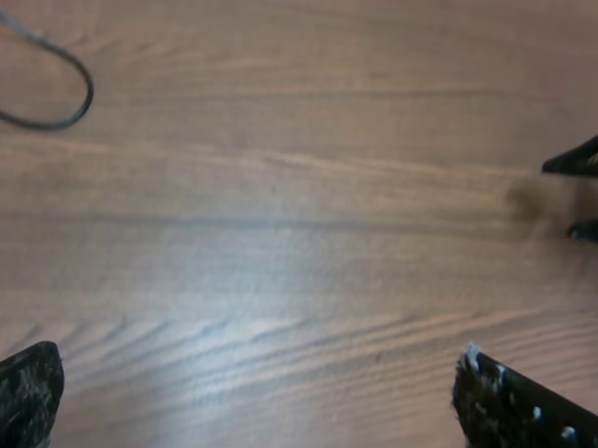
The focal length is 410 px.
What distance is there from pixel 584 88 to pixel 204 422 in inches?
25.87

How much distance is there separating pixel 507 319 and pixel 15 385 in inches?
17.31

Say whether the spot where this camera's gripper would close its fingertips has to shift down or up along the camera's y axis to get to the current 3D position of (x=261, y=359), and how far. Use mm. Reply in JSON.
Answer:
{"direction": "down", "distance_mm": 77}

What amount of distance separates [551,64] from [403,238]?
395 millimetres

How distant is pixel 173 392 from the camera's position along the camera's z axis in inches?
11.77

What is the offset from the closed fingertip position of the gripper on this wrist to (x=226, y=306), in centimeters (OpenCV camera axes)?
(-5.2, 3.5, 24.0)

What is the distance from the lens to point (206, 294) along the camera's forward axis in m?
0.33

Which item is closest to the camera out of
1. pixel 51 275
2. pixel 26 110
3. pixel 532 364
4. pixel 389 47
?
pixel 51 275

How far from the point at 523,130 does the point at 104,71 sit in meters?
0.50

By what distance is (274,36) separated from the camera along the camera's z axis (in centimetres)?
45.9

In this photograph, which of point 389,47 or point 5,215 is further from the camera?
point 389,47

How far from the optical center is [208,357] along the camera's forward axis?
31.6 centimetres

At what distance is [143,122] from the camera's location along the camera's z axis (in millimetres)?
371

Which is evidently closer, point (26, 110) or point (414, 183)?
point (26, 110)

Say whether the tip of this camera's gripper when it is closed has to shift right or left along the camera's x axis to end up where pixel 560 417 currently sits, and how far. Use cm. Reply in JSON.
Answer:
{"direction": "right", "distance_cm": 5.1}

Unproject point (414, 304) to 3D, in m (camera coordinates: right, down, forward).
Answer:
(0.108, 0.076, 0.393)

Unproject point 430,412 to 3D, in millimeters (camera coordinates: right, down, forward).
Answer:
(113, 164, 360)

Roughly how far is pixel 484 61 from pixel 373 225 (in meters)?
0.31

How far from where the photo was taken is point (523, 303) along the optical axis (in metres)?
0.43

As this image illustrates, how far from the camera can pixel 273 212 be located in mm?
380

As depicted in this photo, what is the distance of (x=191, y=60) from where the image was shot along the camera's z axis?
1.352 feet

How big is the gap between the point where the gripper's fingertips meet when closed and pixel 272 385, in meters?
0.25

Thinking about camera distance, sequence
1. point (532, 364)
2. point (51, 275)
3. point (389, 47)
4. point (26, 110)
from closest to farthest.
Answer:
point (51, 275)
point (26, 110)
point (532, 364)
point (389, 47)

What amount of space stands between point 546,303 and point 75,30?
55.6 cm

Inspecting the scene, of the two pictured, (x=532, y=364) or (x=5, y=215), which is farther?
(x=532, y=364)

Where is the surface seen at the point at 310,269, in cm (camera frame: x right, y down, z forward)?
(1.0, 4.1, 37.2)

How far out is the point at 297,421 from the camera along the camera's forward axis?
0.32 m
